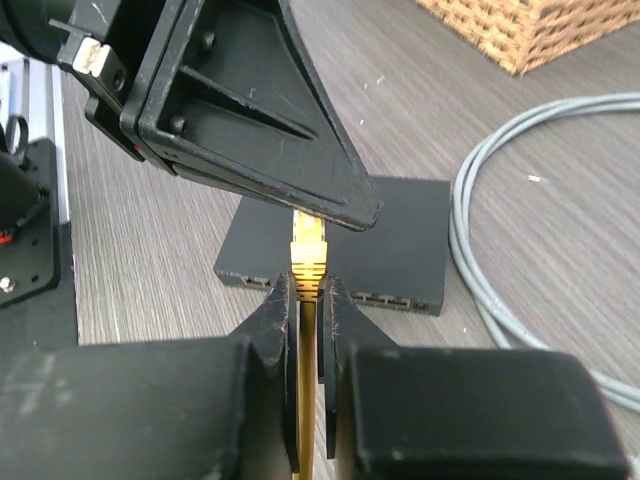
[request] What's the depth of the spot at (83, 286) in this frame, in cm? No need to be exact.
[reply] 31 centimetres.
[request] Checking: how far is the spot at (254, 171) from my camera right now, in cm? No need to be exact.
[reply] 13 centimetres.
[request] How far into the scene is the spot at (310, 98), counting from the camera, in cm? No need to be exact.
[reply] 13 centimetres.
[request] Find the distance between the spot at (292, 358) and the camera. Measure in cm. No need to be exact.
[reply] 9 centimetres.
